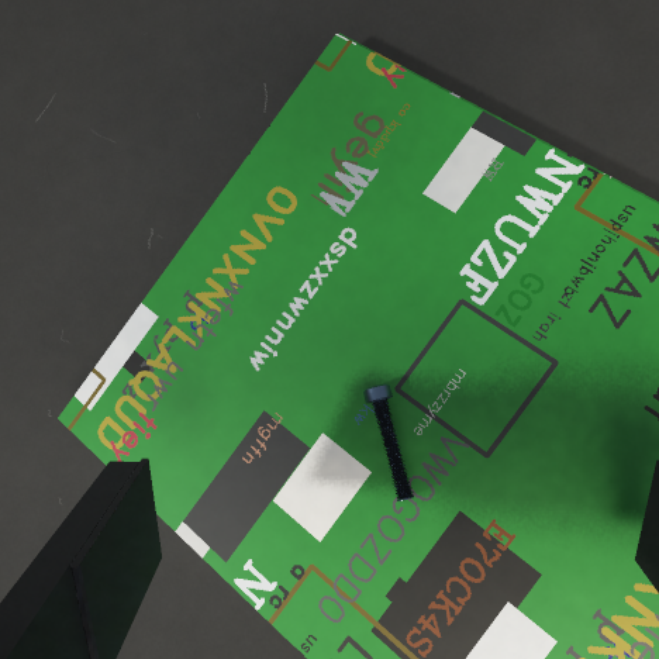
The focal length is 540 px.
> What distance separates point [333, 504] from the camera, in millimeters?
That's 121 mm.
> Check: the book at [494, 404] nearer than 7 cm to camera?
No.
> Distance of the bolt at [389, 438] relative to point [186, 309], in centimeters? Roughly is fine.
Roughly 6 cm in a straight line.
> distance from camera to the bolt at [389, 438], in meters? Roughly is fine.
About 0.12 m.
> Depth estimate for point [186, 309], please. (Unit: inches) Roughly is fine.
I'd estimate 5 in.
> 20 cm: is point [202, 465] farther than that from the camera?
No.
